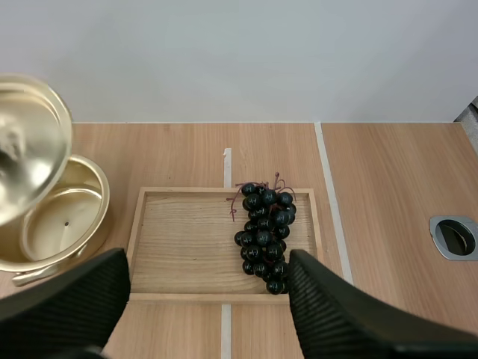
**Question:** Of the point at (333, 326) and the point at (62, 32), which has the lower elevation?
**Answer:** point at (62, 32)

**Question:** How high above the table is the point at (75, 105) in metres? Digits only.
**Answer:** 0.044

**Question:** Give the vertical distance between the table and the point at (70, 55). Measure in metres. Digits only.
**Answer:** 0.143

